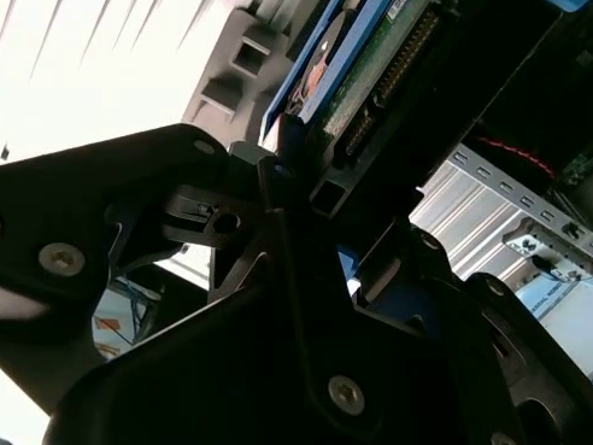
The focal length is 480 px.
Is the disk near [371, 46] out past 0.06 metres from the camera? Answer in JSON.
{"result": true}
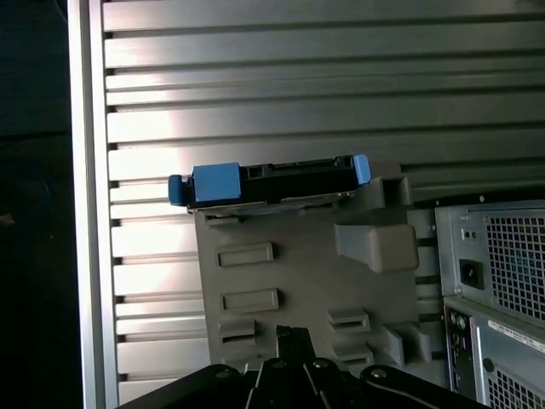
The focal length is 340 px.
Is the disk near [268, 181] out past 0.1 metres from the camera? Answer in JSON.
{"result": true}
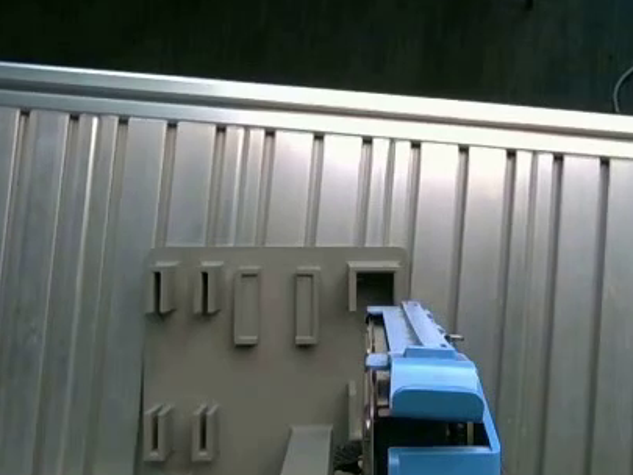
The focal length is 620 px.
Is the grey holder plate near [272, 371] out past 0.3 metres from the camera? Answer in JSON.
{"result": true}
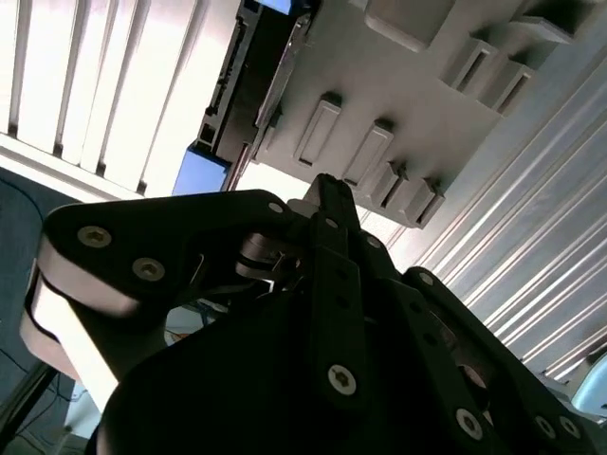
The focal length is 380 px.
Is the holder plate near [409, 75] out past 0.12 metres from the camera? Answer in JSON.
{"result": true}
